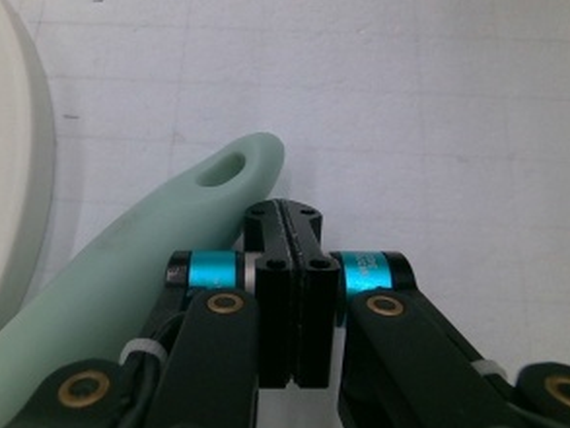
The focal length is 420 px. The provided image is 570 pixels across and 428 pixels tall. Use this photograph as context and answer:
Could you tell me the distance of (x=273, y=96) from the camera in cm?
12.8

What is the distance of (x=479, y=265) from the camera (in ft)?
0.39

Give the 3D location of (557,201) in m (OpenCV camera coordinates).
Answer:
(0.075, -0.003, 0.126)

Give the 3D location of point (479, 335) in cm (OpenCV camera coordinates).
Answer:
(5.0, 3.1, 11.4)

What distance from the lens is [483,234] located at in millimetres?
122

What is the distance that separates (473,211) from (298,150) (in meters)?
0.05

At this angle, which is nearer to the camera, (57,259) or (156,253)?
(156,253)

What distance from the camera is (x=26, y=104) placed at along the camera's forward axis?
0.359 ft

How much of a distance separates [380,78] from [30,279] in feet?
0.38

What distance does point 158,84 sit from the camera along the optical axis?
12.6 cm

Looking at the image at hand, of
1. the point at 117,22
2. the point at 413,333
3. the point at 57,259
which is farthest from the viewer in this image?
the point at 117,22

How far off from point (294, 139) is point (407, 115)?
0.03 metres

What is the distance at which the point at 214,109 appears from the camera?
0.12m

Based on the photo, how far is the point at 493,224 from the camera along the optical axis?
0.403ft

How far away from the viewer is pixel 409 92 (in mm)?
132

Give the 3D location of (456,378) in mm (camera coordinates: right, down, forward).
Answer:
(22, 21, 57)

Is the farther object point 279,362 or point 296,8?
point 296,8

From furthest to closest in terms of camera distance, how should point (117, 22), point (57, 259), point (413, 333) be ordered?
point (117, 22)
point (57, 259)
point (413, 333)

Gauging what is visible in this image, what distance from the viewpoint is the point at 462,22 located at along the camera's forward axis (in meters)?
0.14

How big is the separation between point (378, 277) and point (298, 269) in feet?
0.05

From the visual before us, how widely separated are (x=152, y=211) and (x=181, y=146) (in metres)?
0.04

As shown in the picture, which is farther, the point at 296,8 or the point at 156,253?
the point at 296,8

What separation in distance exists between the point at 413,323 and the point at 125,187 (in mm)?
85
